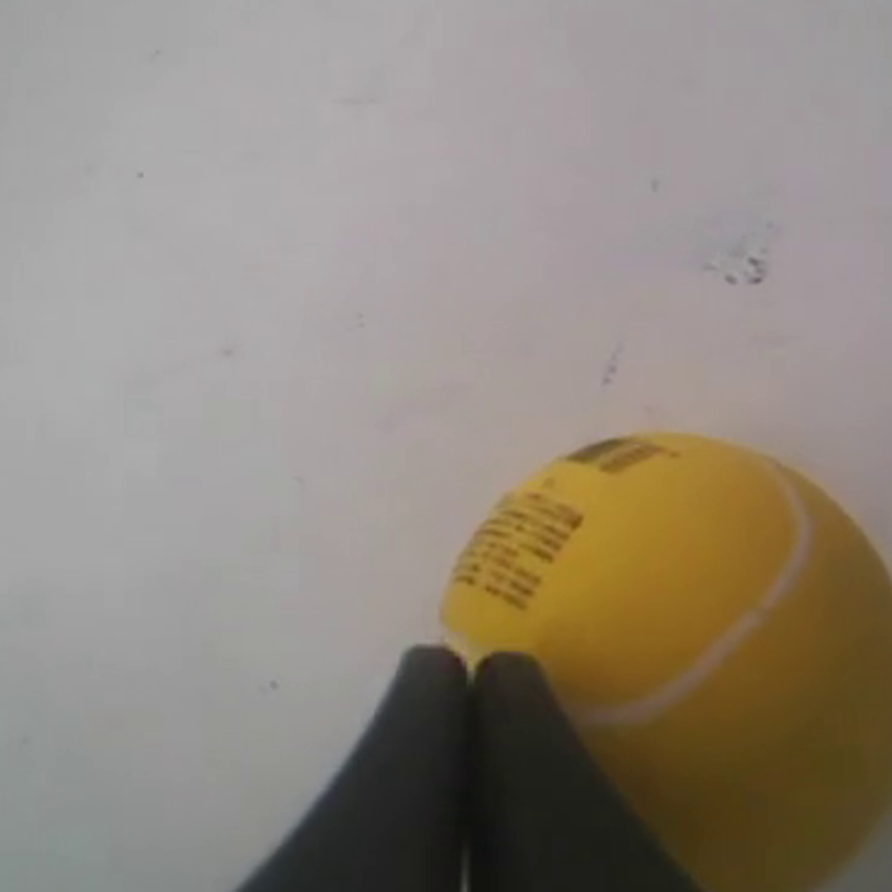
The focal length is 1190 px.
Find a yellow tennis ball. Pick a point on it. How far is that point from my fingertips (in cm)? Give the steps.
Where the fingertips would meet: pixel (464, 744), depth ≈ 12.0 cm
Yellow tennis ball: pixel (708, 616), depth ≈ 12.5 cm
Forward = object depth − fingertip depth = 12.5 − 12.0 = 0.5 cm
Right of the fingertips ≈ 2.5 cm
Down from the fingertips ≈ -1.2 cm
Distance = √(forward² + right² + down²) = √(0.5² + 2.5² + (-1.2)²) = 2.8 cm
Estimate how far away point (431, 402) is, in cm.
19.3
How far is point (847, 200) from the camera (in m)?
0.183
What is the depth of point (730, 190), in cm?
18.6
